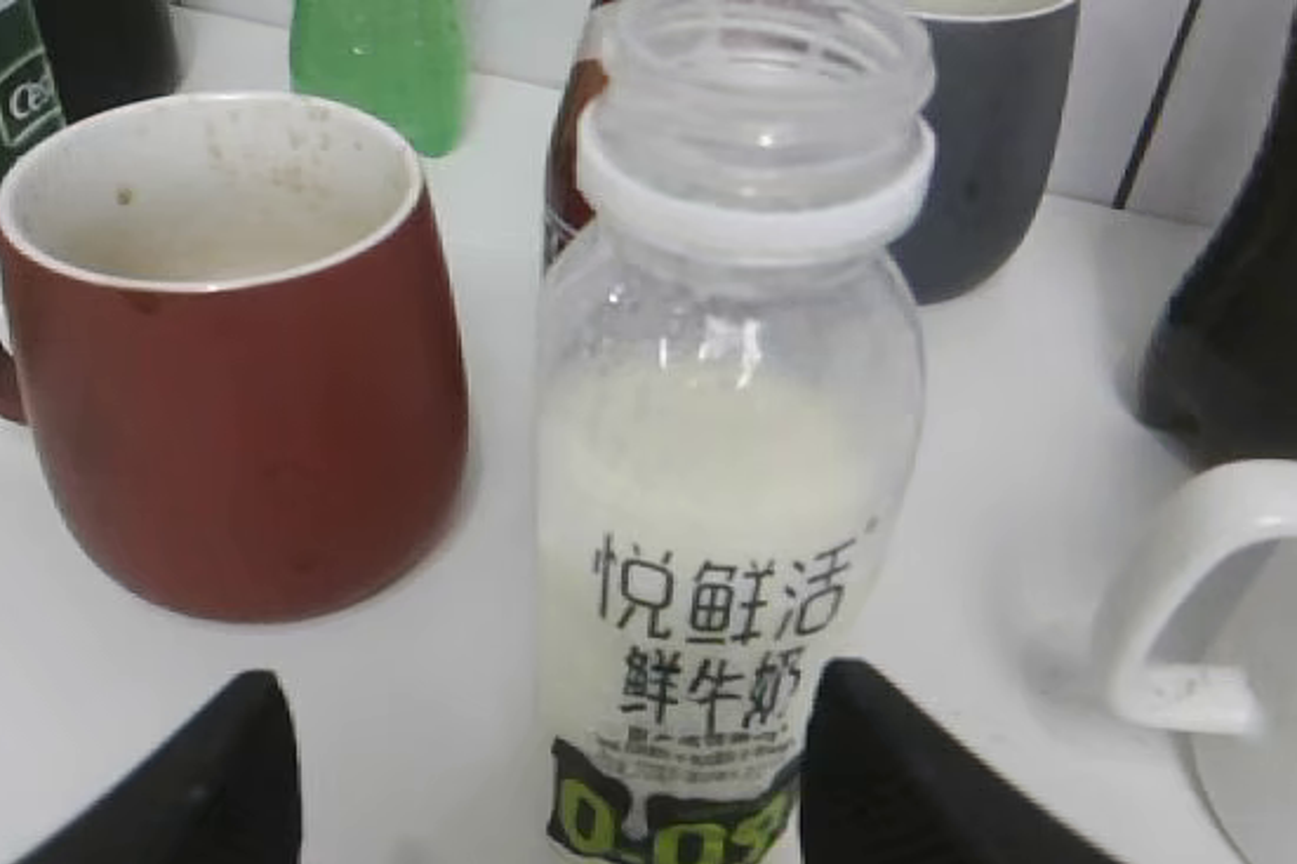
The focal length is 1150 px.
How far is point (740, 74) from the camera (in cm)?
12.9
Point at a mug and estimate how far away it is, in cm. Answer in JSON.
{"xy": [222, 354], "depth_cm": 19.6}
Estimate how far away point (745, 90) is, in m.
0.116
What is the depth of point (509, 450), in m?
0.286
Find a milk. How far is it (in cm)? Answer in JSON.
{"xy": [728, 497], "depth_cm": 13.7}
